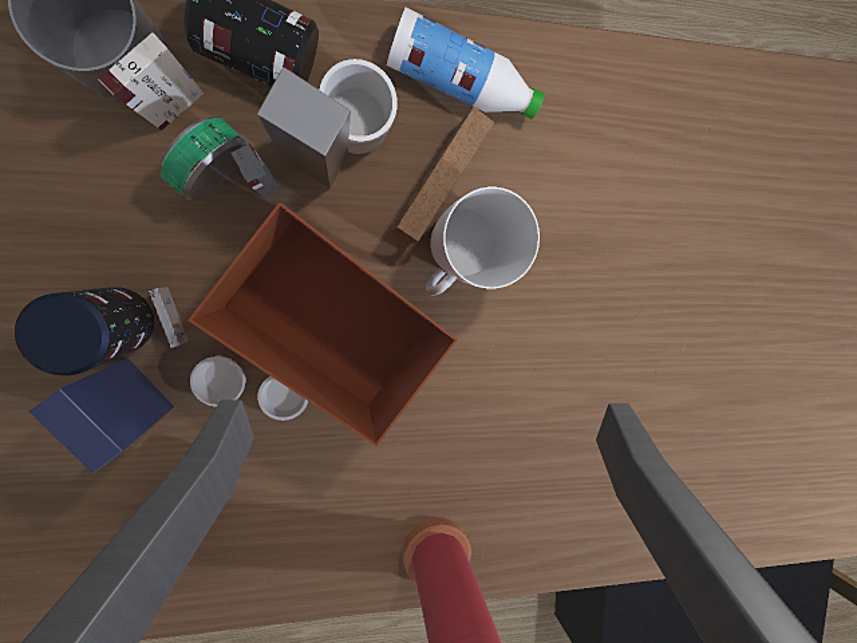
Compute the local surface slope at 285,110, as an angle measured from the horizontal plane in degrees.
0°

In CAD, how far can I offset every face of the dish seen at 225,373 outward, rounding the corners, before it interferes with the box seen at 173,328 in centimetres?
2.7 centimeters

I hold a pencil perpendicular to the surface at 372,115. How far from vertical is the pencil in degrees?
0°

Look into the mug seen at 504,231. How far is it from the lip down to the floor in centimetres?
10.9 centimeters

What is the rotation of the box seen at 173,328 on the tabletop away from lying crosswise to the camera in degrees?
74°

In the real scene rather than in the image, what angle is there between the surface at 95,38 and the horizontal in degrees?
0°

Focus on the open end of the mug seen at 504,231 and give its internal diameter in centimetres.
9.6 centimeters

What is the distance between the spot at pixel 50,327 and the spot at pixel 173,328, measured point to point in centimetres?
10.8 centimeters

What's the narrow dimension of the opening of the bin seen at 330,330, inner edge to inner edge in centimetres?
12.7 centimeters

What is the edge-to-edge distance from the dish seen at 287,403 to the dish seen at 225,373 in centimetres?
1.6 centimeters

